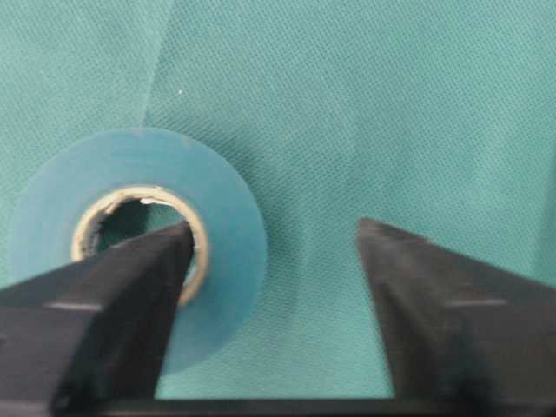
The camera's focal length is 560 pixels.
**Question:** Can you tell how far pixel (41, 318) is from the camera? Report lengths in cm. Round it. Return JSON.
**Answer:** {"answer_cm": 9}

**Question:** Can you tell how far pixel (418, 205) is from the camera? Report lengths in cm. Round it. Return JSON.
**Answer:** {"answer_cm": 19}

**Question:** Can you tell how far the teal tape roll at pixel (228, 226) is from the camera? Report lengths in cm. Round it. Return JSON.
**Answer:** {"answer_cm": 17}

